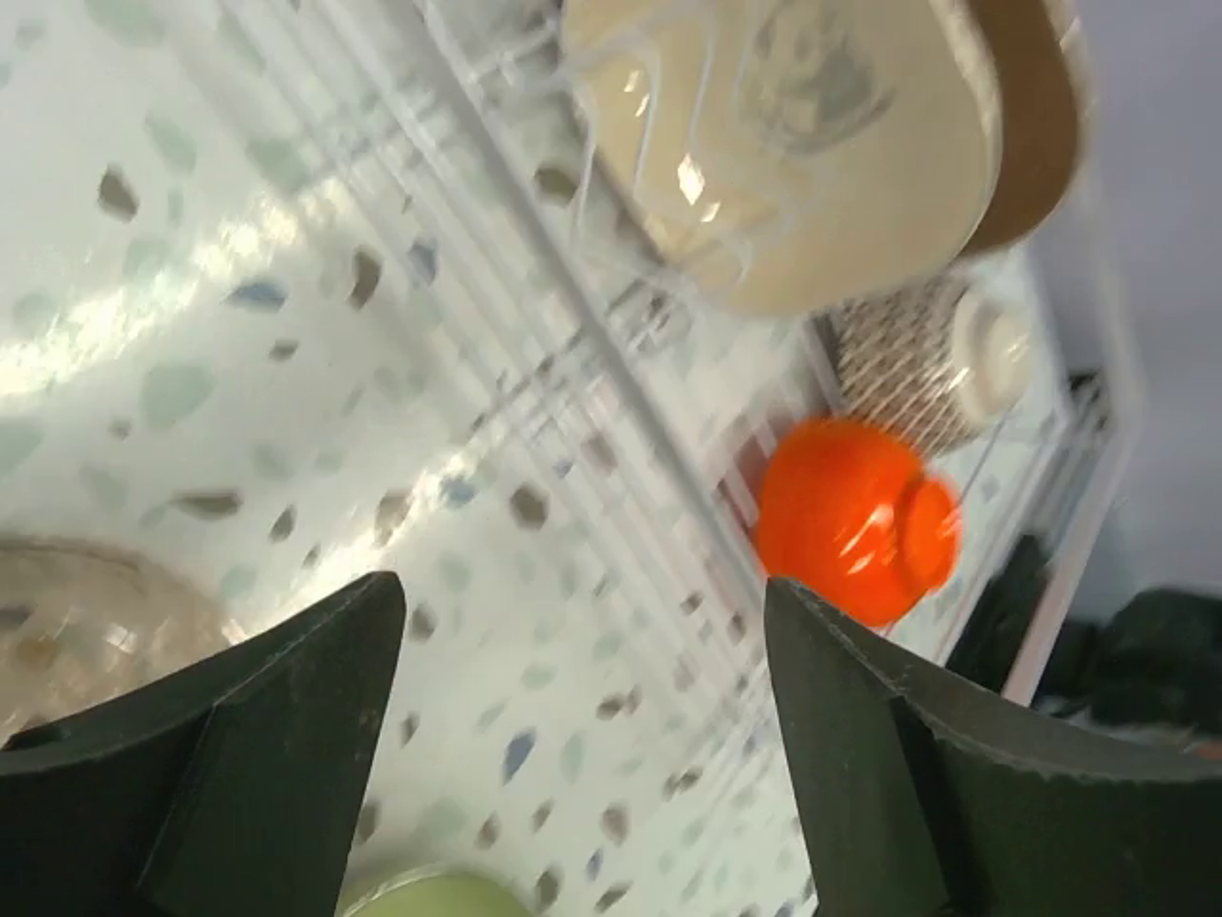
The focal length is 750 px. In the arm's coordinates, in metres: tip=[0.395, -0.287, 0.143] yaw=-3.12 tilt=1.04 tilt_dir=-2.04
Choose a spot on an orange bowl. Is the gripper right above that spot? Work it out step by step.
Orange bowl: pixel (860, 526)
Where the gripper would land: (354, 544)
Offset right in the picture ~ 0.197 m
Offset up in the picture ~ 0.002 m
Picture right, in the arm's axes = (cos(yaw), sin(yaw)) = (cos(-3.12), sin(-3.12)) = (-1.000, -0.022)
Picture up, in the arm's axes = (-sin(yaw), cos(yaw)) = (0.022, -1.000)
Move = offset right * picture right + offset up * picture up = 0.197 * (-1.000, -0.022) + 0.002 * (0.022, -1.000) = (-0.197, -0.006) m
Target = tip + move = (0.395, -0.287) + (-0.197, -0.006) = (0.198, -0.293) m
Length of the move = sqrt((-0.197)**2 + (-0.006)**2) = 0.197 m
Lined up (within 0.02 m)? 0.197 >= 0.02, so no
